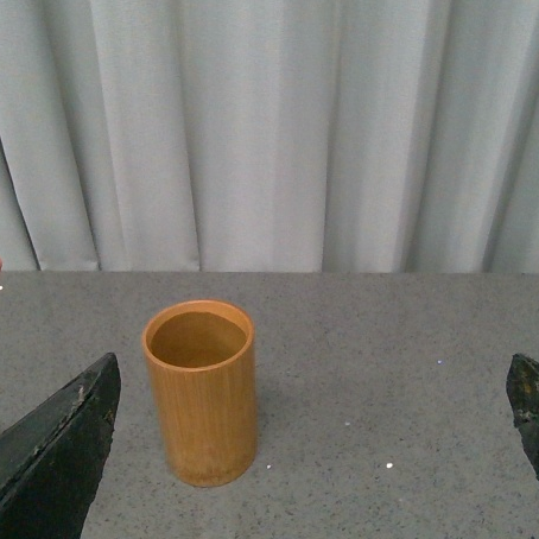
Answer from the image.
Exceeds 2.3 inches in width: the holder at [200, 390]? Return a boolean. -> True
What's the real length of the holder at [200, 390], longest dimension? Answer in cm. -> ~14.8 centimeters
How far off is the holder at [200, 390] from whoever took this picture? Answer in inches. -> ~12.8 inches
